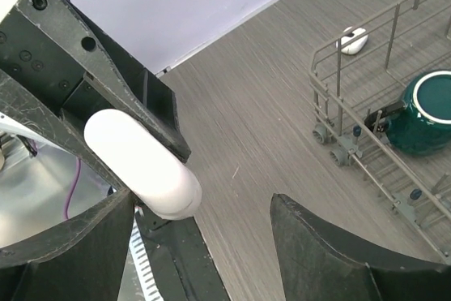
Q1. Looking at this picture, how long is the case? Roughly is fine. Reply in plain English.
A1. Somewhere around 7 cm.

